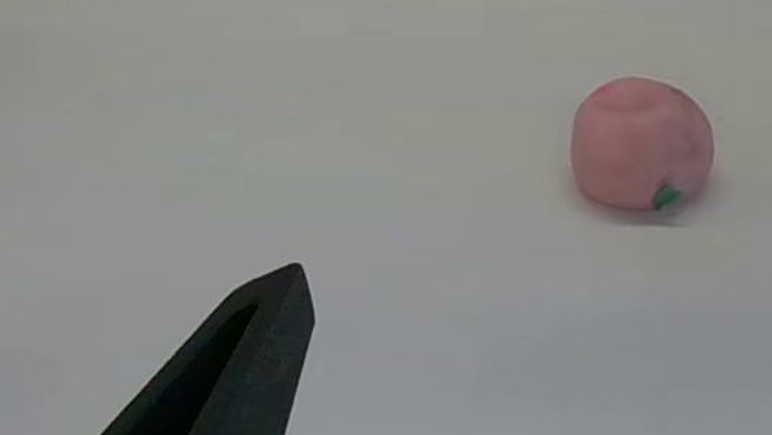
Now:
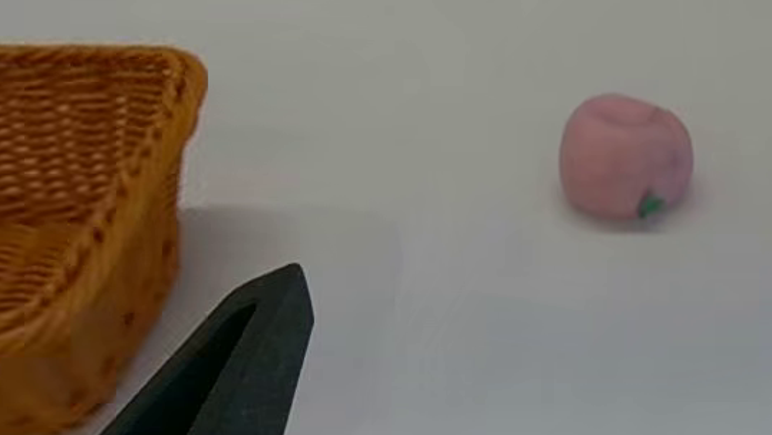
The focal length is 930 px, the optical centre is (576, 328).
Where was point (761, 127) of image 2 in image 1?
out of view
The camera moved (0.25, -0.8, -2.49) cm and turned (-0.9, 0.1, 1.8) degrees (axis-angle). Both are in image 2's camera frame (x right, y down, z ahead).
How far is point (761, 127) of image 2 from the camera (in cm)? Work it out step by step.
Match in image 1: out of view, so can't triangulate
Depth ≈ 48.4 cm
